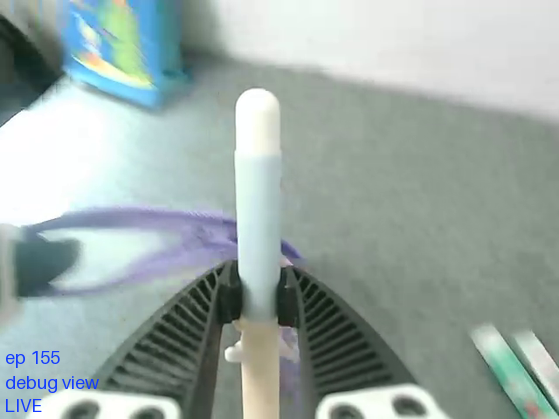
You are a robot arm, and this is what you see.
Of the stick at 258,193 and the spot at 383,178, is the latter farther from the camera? yes
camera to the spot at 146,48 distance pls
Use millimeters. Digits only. 520
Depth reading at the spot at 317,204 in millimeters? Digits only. 408
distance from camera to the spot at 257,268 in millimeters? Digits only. 121
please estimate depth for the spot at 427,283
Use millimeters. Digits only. 335
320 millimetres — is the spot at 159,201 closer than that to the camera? no
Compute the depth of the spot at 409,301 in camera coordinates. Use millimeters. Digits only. 328
